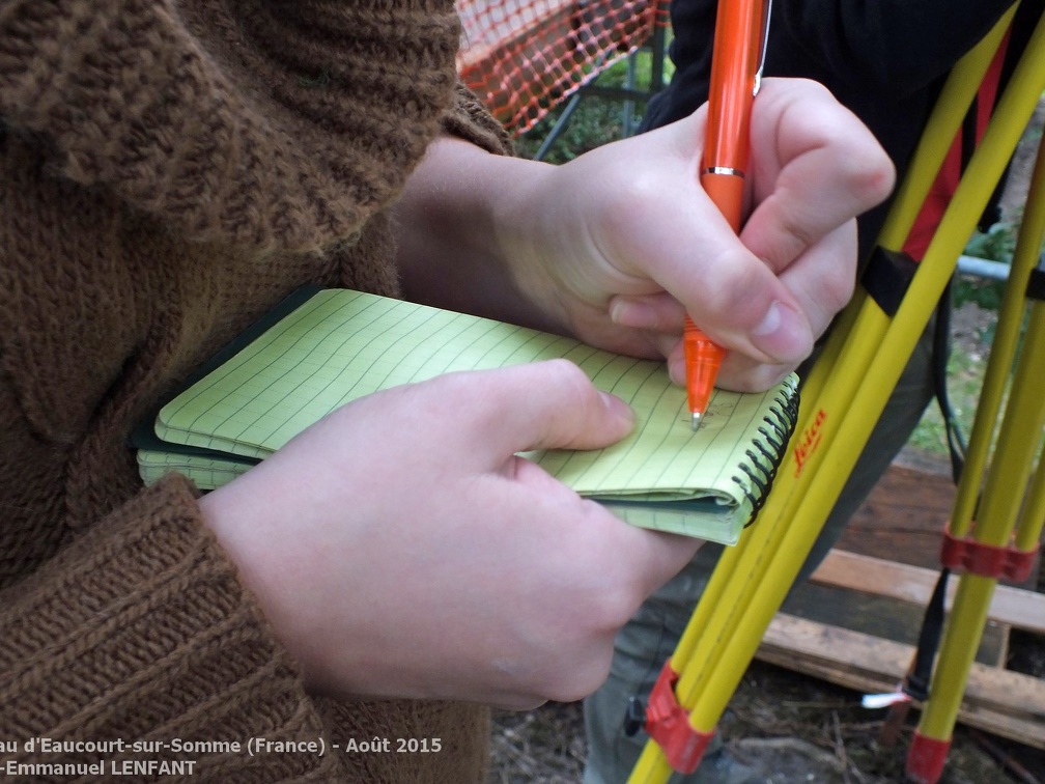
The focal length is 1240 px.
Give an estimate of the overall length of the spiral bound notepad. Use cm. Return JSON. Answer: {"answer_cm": 13.5}
